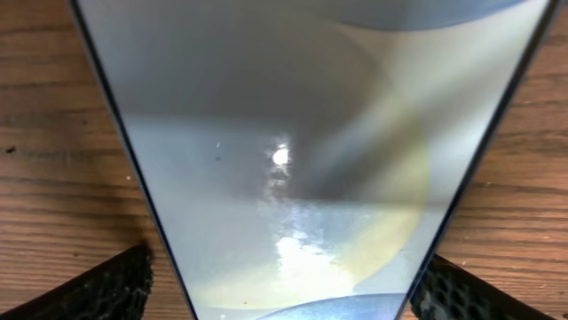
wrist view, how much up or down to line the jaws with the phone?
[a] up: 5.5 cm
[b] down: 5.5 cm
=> a
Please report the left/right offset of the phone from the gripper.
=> Right: 0.6 cm
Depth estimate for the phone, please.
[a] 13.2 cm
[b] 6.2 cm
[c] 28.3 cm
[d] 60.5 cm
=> b
